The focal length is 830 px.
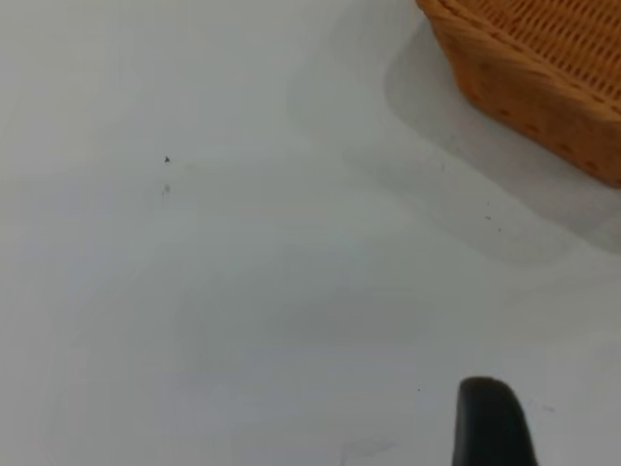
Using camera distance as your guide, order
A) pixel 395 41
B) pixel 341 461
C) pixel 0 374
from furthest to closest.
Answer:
pixel 395 41 > pixel 0 374 > pixel 341 461

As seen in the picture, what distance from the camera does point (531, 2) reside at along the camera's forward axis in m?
0.53

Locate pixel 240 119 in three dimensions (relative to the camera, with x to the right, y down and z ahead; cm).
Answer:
(-4.3, -7.0, 51.6)

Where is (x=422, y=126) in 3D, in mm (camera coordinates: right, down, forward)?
(69, -65, 508)

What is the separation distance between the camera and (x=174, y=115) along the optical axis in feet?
1.71

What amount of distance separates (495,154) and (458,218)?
0.165 ft

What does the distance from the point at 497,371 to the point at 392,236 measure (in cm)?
9.6

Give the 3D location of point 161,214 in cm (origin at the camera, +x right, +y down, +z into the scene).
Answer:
(-8.6, -1.1, 48.7)

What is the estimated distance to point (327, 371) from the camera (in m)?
0.44

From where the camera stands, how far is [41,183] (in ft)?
1.64

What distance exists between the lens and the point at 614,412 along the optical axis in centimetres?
41.8

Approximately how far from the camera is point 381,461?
41.2cm

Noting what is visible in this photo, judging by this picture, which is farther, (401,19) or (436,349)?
(401,19)

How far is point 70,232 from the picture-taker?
1.589ft

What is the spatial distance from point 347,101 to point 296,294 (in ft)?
0.44

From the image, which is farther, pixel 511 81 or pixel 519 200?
pixel 519 200

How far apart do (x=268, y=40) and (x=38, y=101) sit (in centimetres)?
14.9

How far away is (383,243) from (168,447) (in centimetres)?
16.0

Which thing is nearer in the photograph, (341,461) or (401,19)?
(341,461)

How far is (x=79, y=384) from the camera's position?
441 mm

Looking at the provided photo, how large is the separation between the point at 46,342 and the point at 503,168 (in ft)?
0.90

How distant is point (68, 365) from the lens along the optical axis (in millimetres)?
446

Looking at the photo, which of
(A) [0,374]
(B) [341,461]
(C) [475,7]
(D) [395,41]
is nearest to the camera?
(B) [341,461]
